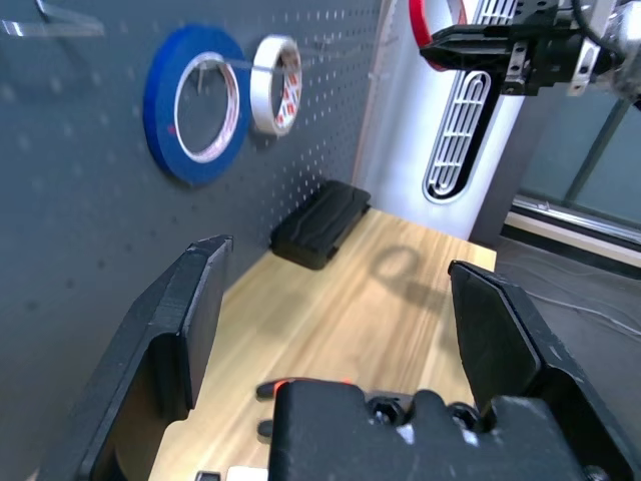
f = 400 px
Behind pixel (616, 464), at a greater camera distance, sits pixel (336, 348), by 35.2 cm.
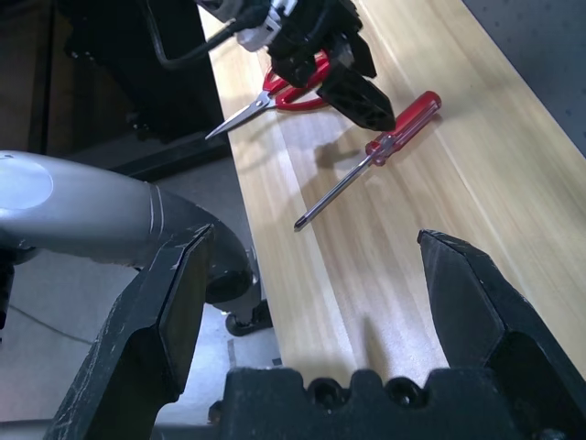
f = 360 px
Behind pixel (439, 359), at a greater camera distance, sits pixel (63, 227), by 8.3 cm.
